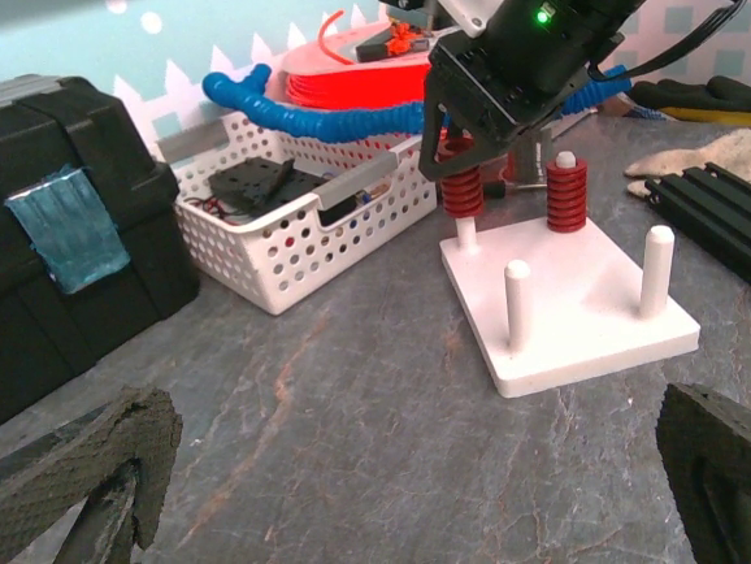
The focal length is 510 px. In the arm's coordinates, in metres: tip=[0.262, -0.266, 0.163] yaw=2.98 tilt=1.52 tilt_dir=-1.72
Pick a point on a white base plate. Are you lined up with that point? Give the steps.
White base plate: pixel (586, 311)
Where the gripper would land if it went straight down: below the image
Offset right in the image: about 0.079 m
Offset up in the image: about 0.196 m
Image right, in the arm's axes = (cos(yaw), sin(yaw)) = (cos(2.98), sin(2.98)) = (-0.987, 0.161)
Image up, in the arm's axes = (-sin(yaw), cos(yaw)) = (-0.161, -0.987)
Move = offset right * image right + offset up * image up = 0.079 * (-0.987, 0.161) + 0.196 * (-0.161, -0.987) = (-0.110, -0.181) m
New position = tip + move = (0.262, -0.266) + (-0.110, -0.181) = (0.152, -0.447) m
Length of the move = sqrt((-0.110)^2 + (-0.181)^2) = 0.212 m
Lined up (within 0.02 m)? 0.212 >= 0.02, so no
